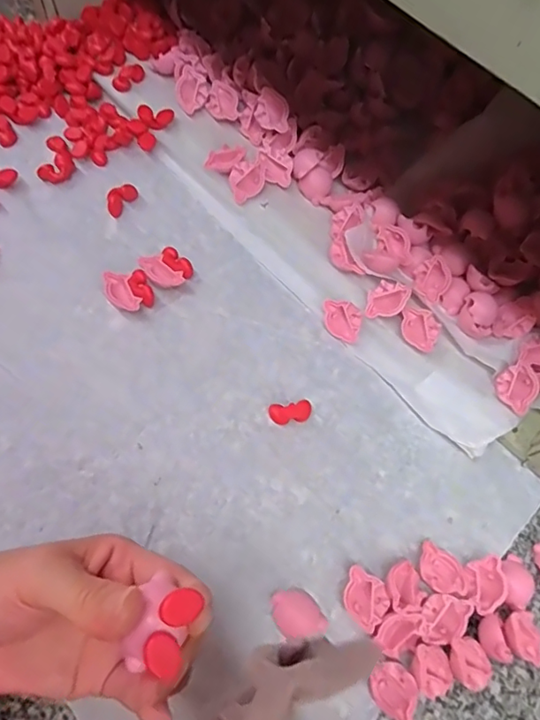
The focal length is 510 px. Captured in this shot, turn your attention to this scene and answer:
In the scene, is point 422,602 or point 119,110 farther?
point 119,110

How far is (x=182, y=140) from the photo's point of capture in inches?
18.33

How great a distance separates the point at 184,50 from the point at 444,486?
1.433ft

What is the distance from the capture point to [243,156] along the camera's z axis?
0.44 metres

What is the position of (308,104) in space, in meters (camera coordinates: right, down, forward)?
(0.033, -0.224, 0.451)

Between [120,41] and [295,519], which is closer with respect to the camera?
[295,519]

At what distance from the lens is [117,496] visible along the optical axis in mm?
353

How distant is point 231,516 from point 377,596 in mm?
109

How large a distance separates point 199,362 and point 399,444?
16.4 centimetres

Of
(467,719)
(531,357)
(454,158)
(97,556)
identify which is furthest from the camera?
(454,158)

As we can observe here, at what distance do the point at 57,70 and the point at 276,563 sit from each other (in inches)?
17.86

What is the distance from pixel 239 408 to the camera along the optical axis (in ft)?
1.27

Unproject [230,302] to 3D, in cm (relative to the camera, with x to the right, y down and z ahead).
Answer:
(-3.2, -4.6, 41.4)

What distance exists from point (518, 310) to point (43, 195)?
40.2cm

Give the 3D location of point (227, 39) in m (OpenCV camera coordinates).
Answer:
(-0.039, -0.294, 0.471)

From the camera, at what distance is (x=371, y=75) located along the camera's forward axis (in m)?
0.47

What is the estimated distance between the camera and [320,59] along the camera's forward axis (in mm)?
444

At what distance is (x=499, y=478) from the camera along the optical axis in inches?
15.41

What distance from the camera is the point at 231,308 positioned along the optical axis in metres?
0.41

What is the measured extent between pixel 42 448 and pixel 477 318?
0.33 metres

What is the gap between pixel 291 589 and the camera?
343mm

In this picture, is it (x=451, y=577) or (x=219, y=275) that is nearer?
(x=451, y=577)

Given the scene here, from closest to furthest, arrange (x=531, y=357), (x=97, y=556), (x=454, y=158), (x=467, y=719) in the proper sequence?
(x=97, y=556) → (x=467, y=719) → (x=531, y=357) → (x=454, y=158)
